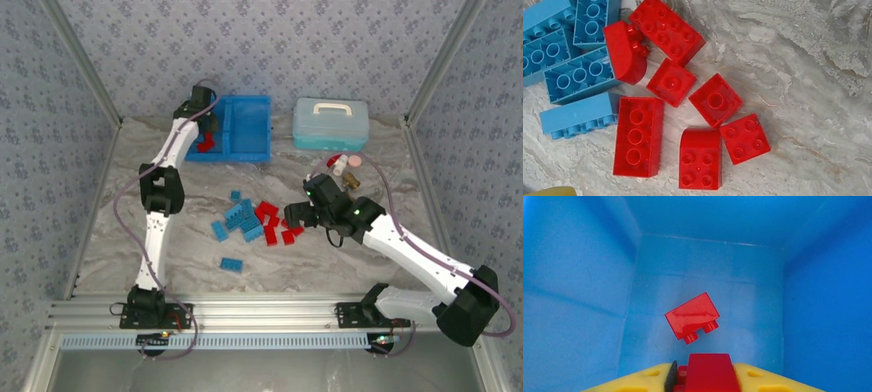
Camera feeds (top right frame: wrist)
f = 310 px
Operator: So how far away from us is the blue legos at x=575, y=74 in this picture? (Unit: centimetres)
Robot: about 26.7 cm
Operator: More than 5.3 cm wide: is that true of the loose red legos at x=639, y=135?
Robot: no
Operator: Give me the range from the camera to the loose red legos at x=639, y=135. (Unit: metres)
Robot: about 0.254 m
